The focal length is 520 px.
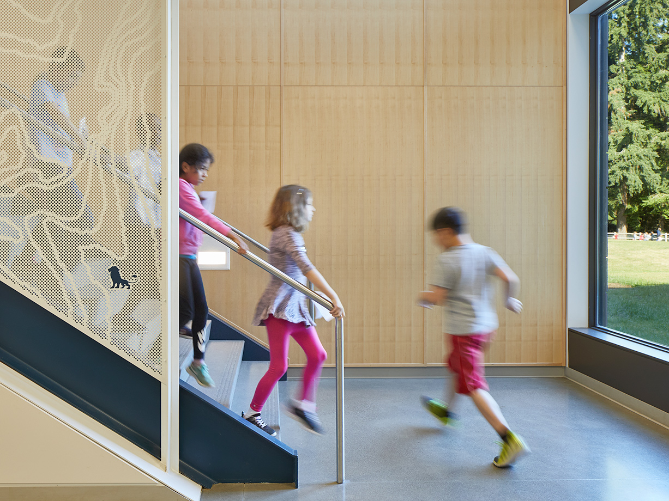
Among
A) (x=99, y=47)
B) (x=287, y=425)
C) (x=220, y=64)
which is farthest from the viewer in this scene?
(x=220, y=64)

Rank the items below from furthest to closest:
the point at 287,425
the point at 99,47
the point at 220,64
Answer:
the point at 220,64 → the point at 287,425 → the point at 99,47

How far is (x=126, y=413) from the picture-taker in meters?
2.20

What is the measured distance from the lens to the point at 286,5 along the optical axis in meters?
4.19

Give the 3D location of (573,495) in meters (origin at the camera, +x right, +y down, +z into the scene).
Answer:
(1.05, 1.08, 2.35)

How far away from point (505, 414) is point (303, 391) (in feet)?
4.94

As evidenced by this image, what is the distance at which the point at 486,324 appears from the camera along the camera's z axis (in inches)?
105

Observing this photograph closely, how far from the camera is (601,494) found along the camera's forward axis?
2369 mm

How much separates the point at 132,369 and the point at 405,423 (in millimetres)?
1751

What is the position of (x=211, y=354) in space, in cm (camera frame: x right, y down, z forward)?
(-83, 70, 349)

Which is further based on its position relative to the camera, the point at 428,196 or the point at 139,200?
the point at 428,196

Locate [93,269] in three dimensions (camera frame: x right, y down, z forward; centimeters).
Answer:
(-99, 8, 212)

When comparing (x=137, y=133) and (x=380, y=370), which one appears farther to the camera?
(x=380, y=370)

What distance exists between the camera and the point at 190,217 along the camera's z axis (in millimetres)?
2412

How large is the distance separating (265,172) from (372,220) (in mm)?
948

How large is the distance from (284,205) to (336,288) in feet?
6.02

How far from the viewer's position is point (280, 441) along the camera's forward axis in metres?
2.34

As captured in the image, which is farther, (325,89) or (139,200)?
(325,89)

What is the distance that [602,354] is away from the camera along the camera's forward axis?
3.90 m

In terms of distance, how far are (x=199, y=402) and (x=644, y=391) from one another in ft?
9.33

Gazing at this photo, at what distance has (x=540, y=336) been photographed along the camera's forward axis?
4423mm

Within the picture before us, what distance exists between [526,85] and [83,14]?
3.46 meters

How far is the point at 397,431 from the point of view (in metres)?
3.09
